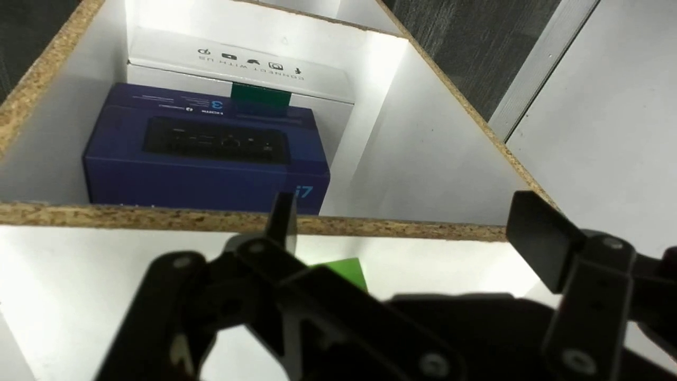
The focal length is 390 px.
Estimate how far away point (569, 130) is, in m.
1.378
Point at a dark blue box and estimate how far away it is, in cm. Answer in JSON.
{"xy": [189, 150], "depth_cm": 28.9}
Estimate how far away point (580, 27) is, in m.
1.347
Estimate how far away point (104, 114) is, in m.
0.290
